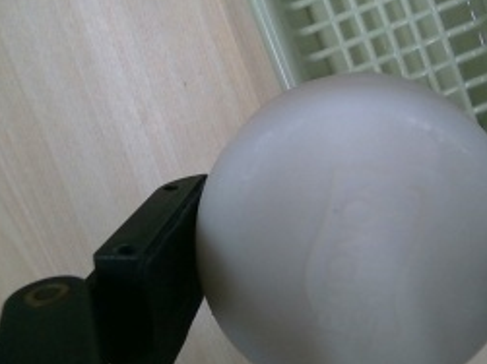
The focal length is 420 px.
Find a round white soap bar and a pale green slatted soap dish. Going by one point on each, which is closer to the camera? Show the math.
Round white soap bar: pixel (361, 219), depth ≈ 7.0 cm
Pale green slatted soap dish: pixel (406, 8), depth ≈ 15.4 cm
Depths: 7.0 < 15.4
Closer to the camera: round white soap bar
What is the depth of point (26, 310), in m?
0.059
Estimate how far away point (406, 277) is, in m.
0.072
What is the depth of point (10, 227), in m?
0.179
